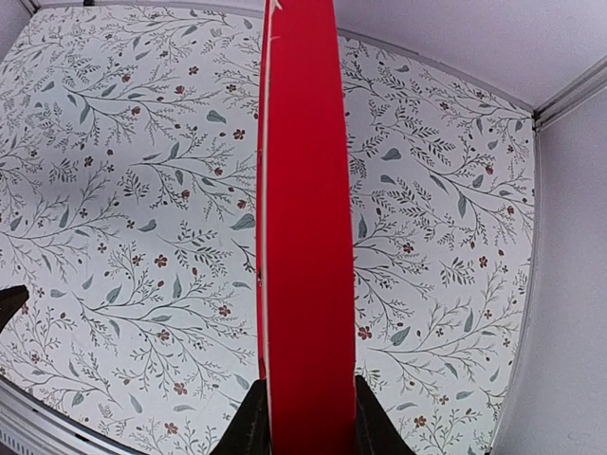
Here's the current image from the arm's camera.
point (218, 251) depth estimate: 15.7 in
point (441, 142) depth estimate: 18.0 in
point (498, 404) depth estimate: 15.3 in
point (496, 121) depth estimate: 18.9 in
point (115, 136) depth estimate: 16.3 in
point (460, 164) depth estimate: 17.9 in
point (427, 395) depth: 15.2 in
